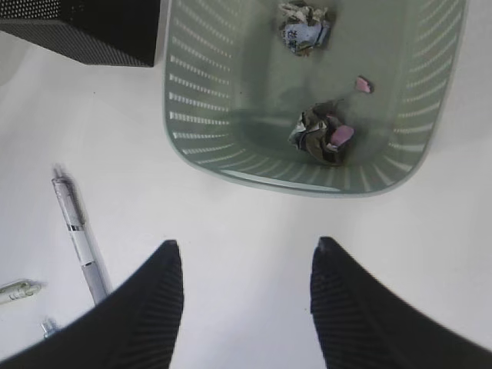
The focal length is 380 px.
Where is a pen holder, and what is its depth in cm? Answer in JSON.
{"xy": [84, 26], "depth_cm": 24.3}
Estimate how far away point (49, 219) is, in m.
0.36
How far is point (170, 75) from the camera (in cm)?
22.7
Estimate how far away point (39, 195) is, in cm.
36.2
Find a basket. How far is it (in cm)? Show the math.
Pixel: (307, 181)
Opposite edges: (164, 98), (444, 98)
Apparent size = 444 - 164 = 280 px
True size ≈ 15.1 cm
Distance = focal length × true size / apparent size = 380 × 15.1 / 280 = 20.5 cm
